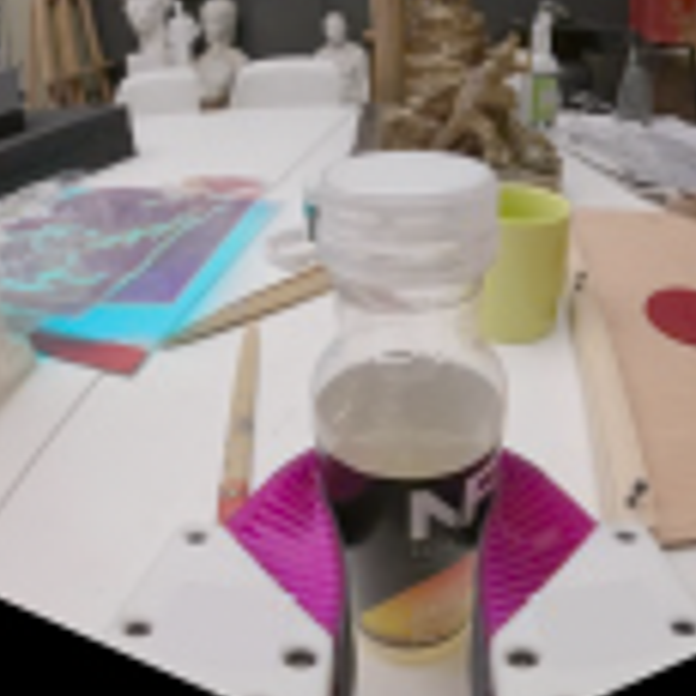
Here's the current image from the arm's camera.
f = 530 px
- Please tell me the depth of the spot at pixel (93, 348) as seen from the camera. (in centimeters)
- The spot at pixel (93, 348) sits about 39.1 cm away.
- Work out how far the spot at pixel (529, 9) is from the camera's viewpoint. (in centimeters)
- Close to 202.7 cm.
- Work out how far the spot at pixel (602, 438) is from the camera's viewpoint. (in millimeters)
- Its depth is about 265 mm.
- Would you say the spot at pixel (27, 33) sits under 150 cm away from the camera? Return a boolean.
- false
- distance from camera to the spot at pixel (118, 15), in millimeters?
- It's 2366 mm away.
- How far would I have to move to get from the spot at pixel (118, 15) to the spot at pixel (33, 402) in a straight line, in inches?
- Around 117.1 in, point to point.
